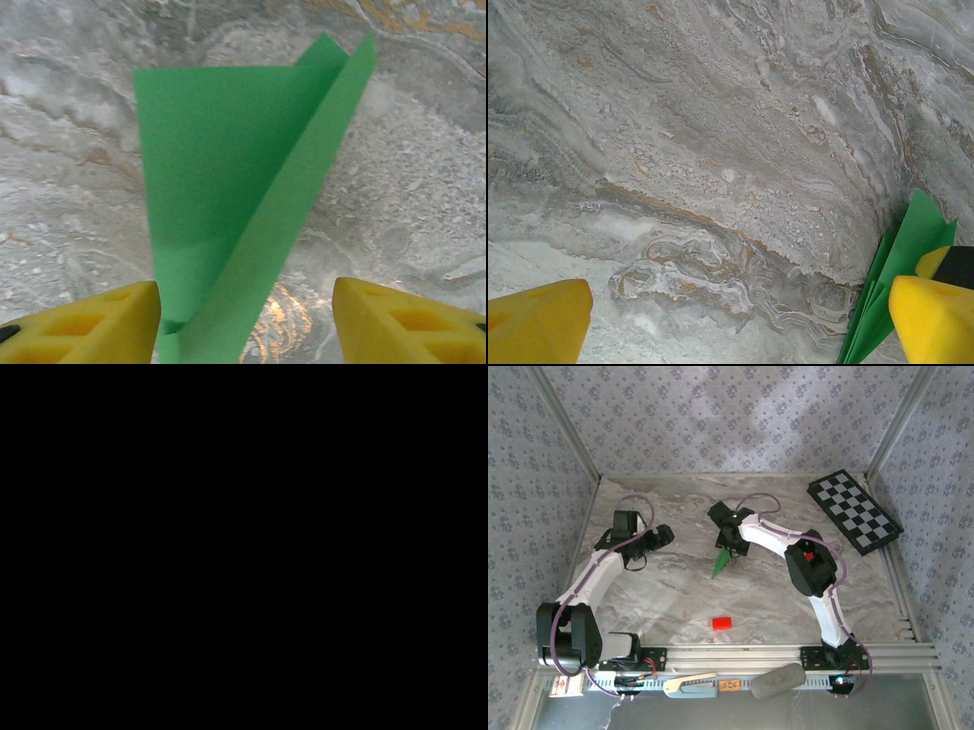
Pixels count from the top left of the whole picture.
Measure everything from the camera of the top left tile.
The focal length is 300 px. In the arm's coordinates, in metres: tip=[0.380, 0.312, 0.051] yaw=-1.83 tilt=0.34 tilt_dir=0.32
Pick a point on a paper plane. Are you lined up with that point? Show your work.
Paper plane: at (227, 175)
Going straight down, the gripper lands at: (254, 271)
Error right in the image ~ -0.011 m
Error up in the image ~ 0.034 m
Image right, in the arm's axes = (cos(yaw), sin(yaw)) = (cos(-1.83), sin(-1.83)) = (-0.256, -0.967)
Image up, in the arm's axes = (-sin(yaw), cos(yaw)) = (0.967, -0.256)
Move = error right * image right + error up * image up = -0.011 * (-0.256, -0.967) + 0.034 * (0.967, -0.256) = (0.036, 0.002) m
Target = tip + move = (0.380, 0.312) + (0.036, 0.002) = (0.416, 0.314) m
Distance to move = sqrt(0.036**2 + 0.002**2) = 0.036 m
Lined up (within 0.02 m)? 0.036 >= 0.02, so no
